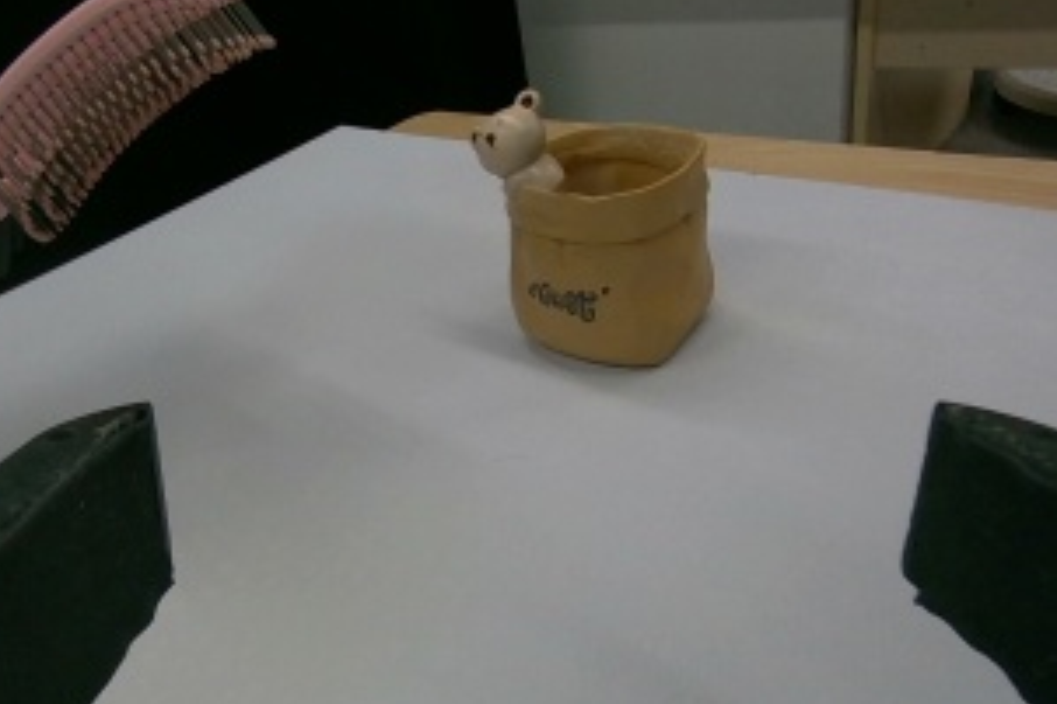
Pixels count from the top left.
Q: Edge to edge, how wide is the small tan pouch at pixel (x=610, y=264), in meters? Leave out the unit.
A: 0.074
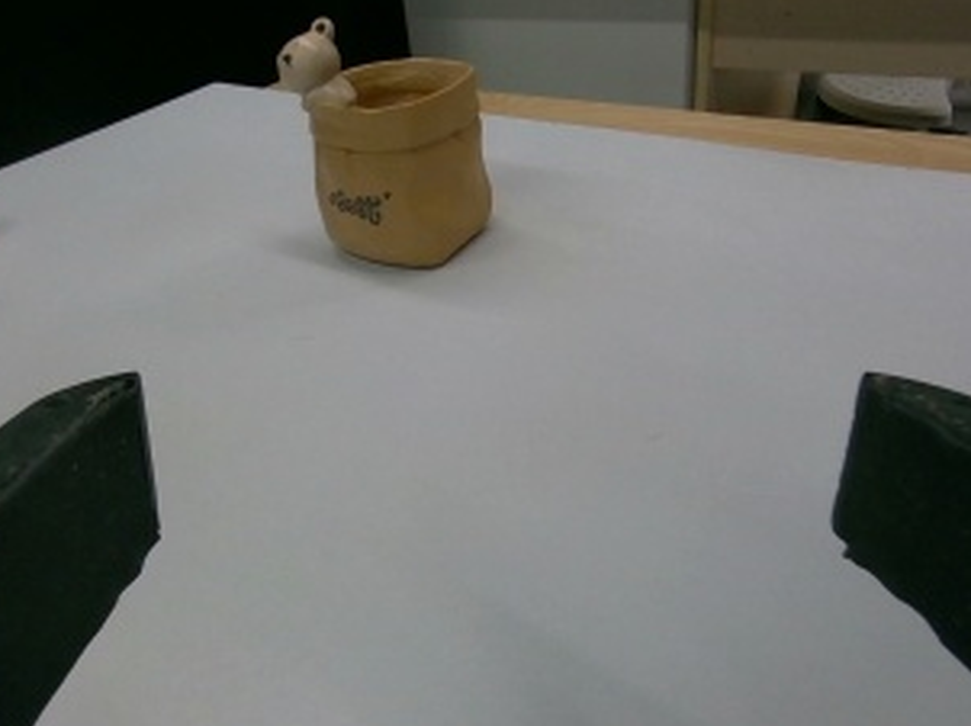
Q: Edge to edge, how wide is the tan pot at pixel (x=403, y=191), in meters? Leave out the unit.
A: 0.075
